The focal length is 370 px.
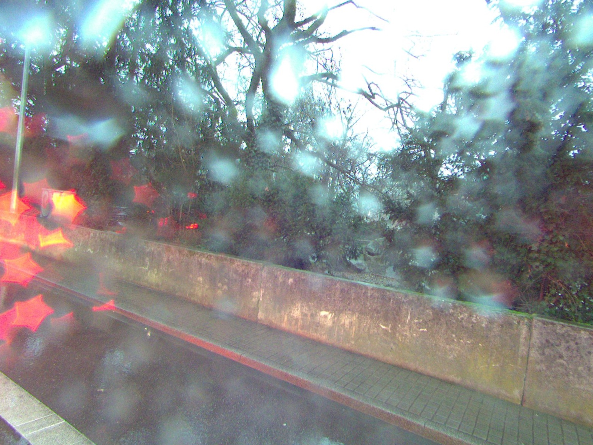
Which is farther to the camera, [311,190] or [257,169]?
[257,169]

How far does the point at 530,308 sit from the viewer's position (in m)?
4.94

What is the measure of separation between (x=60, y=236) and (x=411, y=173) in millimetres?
7683

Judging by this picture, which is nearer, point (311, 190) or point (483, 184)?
point (483, 184)

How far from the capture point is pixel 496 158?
5.60 metres

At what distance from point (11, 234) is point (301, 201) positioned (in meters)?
8.19

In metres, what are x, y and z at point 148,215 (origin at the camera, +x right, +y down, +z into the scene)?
(-3.45, -0.15, 8.79)

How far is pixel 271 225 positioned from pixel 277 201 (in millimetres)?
422

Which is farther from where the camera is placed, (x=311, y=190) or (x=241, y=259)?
(x=241, y=259)

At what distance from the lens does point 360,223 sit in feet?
20.6

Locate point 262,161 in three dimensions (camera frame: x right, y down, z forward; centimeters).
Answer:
(-70, -125, 793)

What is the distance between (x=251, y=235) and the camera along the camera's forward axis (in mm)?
6614

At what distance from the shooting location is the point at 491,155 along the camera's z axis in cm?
513

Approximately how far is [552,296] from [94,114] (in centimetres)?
945

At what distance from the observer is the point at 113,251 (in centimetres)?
720

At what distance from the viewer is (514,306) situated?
503cm

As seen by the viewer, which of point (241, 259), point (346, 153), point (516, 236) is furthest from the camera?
point (346, 153)

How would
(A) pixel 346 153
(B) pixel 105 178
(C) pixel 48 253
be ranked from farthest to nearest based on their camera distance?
(A) pixel 346 153 > (B) pixel 105 178 > (C) pixel 48 253

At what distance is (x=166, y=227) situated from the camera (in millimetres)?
8462

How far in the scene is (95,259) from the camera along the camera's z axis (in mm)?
7527

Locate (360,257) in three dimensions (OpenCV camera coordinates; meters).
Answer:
(1.19, 0.64, 6.73)

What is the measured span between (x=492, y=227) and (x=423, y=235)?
1.02 metres

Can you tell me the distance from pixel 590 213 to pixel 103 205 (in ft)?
34.0
